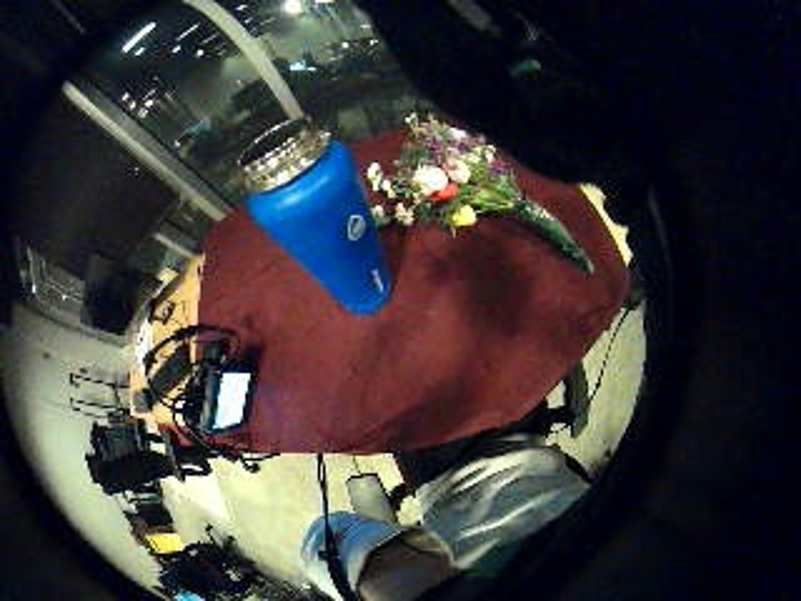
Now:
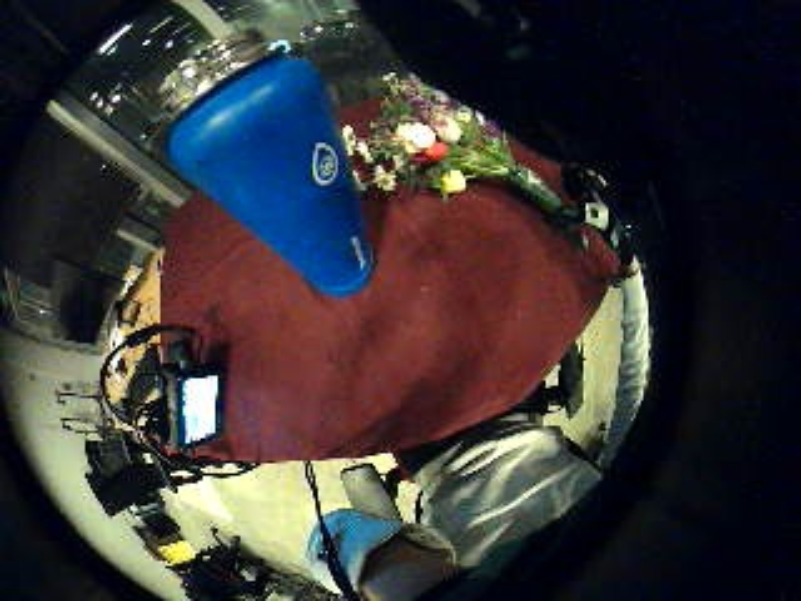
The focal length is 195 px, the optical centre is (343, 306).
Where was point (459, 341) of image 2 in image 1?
[462, 358]
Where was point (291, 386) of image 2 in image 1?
[314, 387]
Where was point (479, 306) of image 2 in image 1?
[482, 328]
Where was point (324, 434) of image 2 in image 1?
[339, 431]
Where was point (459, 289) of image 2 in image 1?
[465, 312]
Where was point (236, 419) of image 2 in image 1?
[261, 412]
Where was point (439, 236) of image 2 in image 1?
[450, 265]
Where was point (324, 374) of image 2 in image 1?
[343, 379]
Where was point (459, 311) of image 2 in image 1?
[463, 332]
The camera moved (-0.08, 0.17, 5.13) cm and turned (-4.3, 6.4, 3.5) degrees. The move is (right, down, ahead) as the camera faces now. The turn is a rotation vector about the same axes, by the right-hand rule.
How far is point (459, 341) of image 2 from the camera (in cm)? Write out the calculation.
Match in image 1: (462, 358)
Lens distortion: too large to triangulate
Depth ≈ 23.8 cm
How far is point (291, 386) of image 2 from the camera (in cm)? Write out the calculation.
Match in image 1: (314, 387)
Lens distortion: small
Corrected for the turn = (314, 387) rotated by (4.3, -6.4, -3.5) degrees = (297, 374)
Disparity in y = 374 - 386 = -12 px
Pixels from centre = 374 - 306 = 68 px
Depth = (focal length · move down - pixels from centre · move ahead) / disparity = (195 · 0.17 - 68 · 5.13) / (-12) = (33.15 - 348.84) / (-12) = -315.69 / (-12) = 26.3 cm
